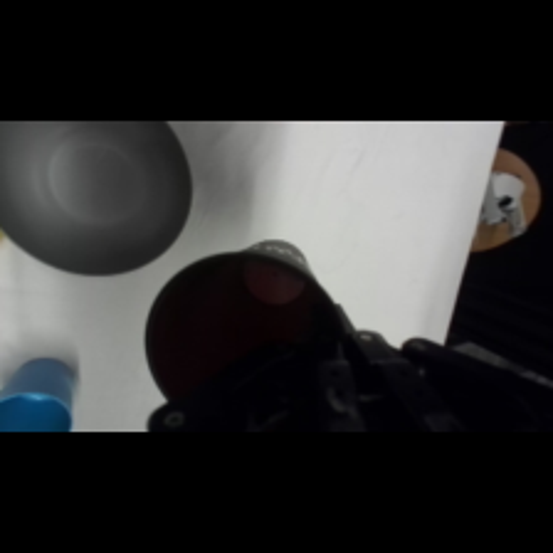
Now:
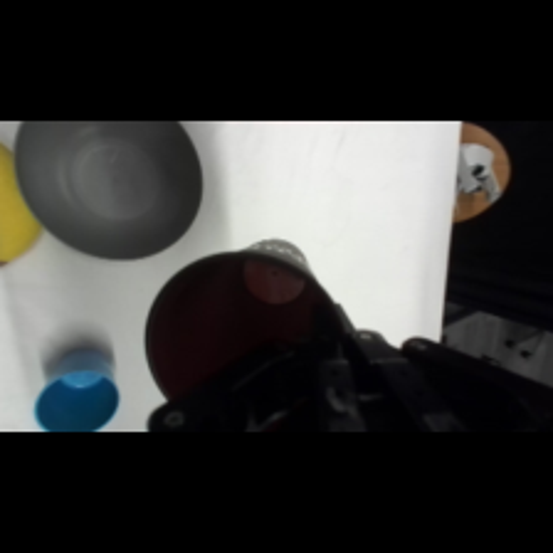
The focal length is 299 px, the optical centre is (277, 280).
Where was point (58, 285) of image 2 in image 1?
[23, 291]
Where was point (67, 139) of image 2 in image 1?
[44, 136]
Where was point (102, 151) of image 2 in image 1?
[84, 152]
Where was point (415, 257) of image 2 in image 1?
[422, 290]
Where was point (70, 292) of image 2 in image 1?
[36, 300]
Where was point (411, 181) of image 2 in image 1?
[427, 209]
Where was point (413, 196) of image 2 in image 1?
[428, 225]
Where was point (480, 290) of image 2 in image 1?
[488, 325]
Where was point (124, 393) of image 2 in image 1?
[85, 411]
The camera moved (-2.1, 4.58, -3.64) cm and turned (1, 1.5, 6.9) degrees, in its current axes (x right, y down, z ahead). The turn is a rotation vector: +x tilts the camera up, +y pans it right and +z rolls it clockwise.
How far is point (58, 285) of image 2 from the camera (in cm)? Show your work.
In image 1: (23, 291)
Lens distortion: small
Corrected for the turn = (23, 291) rotated by (-1, -1.5, -6.9) degrees = (12, 328)
Parallax in x = 12 − 58 = -46 px
Pixels from centre = 12 − 277 = -265 px
Depth = (focal length × move right − pixels from centre × move ahead) ÷ parallax = (299 × (-2.1) − (-265) × (-3.64)) ÷ (-46) = (-627.9 − 964.6) ÷ (-46) = -1592.5 ÷ (-46) = 34.6 cm
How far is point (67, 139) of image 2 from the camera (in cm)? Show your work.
In image 1: (44, 136)
Lens distortion: small
Corrected for the turn = (44, 136) rotated by (-1, -1.5, -6.9) degrees = (17, 169)
Parallax in x = 17 − 67 = -50 px
Pixels from centre = 17 − 277 = -260 px
Depth = (focal length × move right − pixels from centre × move ahead) ÷ parallax = (299 × (-2.1) − (-260) × (-3.64)) ÷ (-50) = (-627.9 − 946.4) ÷ (-50) = -1574.3 ÷ (-50) = 31.5 cm
